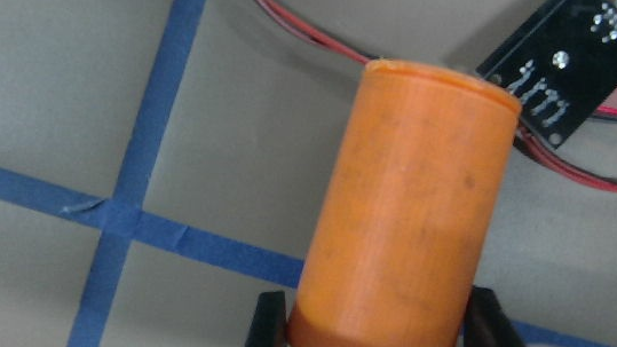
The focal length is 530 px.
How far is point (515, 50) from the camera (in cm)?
17.2
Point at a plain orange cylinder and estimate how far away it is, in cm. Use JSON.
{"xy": [411, 196], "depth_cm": 13.2}
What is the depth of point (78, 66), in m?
0.18
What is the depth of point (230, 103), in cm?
18.1
